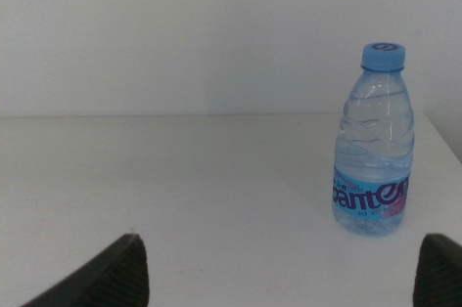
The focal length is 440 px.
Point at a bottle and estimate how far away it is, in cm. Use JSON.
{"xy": [374, 141], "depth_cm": 36.2}
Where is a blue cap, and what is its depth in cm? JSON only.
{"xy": [383, 53], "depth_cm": 33.6}
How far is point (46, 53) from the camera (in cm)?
60.5
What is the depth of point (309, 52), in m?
0.598
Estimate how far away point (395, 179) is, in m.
0.374
